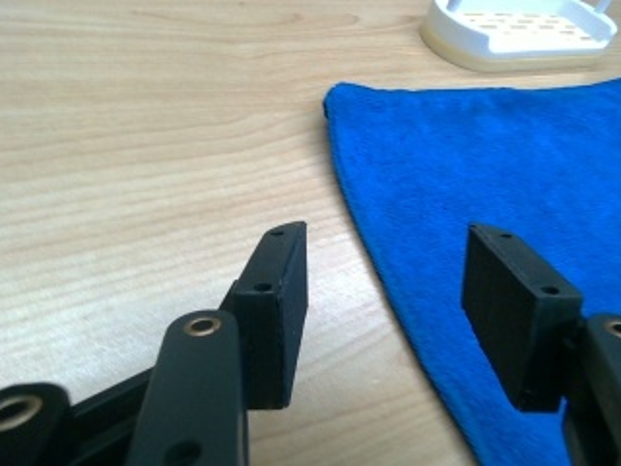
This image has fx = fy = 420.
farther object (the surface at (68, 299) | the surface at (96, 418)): The surface at (68, 299)
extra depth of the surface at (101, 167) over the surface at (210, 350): 11 cm
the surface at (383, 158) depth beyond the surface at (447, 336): 5 cm
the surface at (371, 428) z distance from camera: 13 cm
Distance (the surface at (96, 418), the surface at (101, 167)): 13 cm
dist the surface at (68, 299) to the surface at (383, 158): 14 cm
